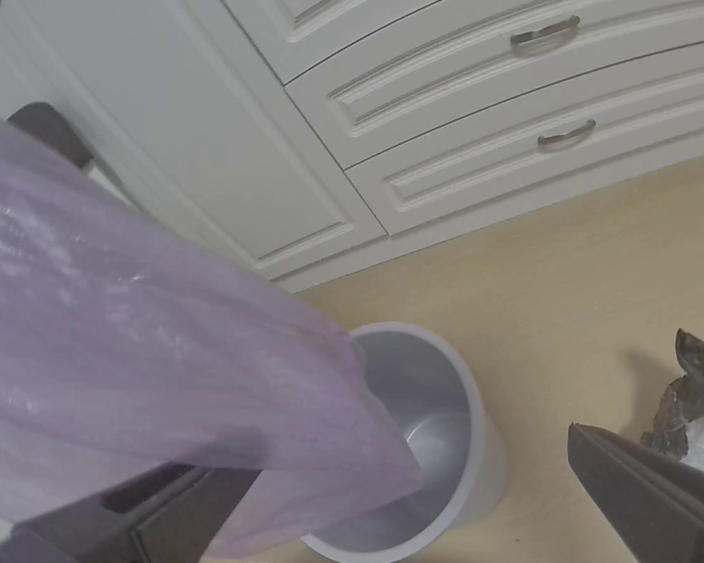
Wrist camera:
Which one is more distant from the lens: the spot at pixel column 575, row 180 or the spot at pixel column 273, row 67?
spot at pixel column 575, row 180

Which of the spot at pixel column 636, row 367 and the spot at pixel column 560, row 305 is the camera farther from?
spot at pixel column 560, row 305

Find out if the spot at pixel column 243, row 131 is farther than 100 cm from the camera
no

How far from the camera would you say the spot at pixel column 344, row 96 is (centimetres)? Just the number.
48.2

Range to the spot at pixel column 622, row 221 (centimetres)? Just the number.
47.1

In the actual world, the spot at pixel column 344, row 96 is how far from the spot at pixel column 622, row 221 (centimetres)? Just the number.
54.6

